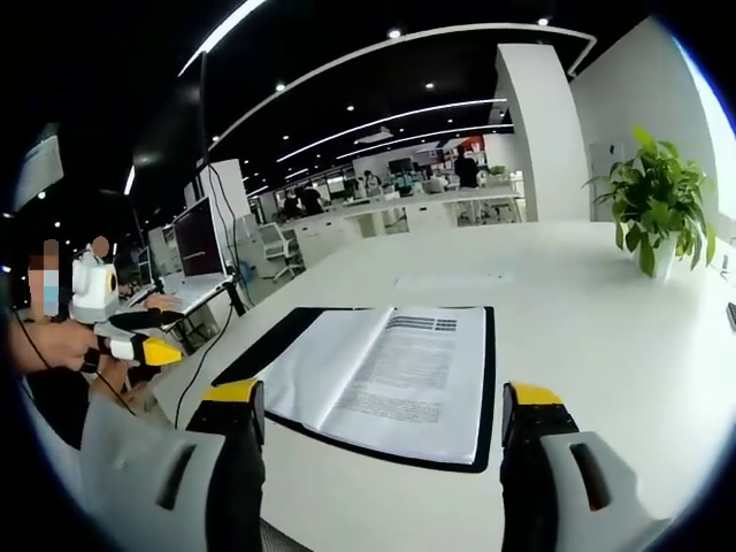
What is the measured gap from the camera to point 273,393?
1.086 feet

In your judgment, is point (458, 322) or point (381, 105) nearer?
point (458, 322)

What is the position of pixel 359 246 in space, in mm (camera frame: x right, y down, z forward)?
(-86, -162, 1131)

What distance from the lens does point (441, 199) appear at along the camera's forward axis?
2418mm

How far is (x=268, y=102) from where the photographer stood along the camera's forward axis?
2.481 meters

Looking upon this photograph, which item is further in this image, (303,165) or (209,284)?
(303,165)

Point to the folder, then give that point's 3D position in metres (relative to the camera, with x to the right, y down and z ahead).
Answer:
(489, 381), at (0.146, 0.131, 0.273)

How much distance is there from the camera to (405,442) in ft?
0.705

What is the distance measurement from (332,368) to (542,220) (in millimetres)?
2828

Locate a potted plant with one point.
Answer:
[661,207]

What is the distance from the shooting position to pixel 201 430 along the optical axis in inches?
3.04

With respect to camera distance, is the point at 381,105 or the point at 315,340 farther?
the point at 381,105

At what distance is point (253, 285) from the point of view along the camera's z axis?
339.6 cm

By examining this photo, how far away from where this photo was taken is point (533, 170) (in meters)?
2.048

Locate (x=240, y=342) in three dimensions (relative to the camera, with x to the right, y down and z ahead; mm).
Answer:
(-338, 151, 520)

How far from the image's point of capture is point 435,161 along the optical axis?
4.680 m

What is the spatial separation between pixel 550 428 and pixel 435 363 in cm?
24.9

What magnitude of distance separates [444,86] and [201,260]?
498.5cm

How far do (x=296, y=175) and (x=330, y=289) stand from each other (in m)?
5.750
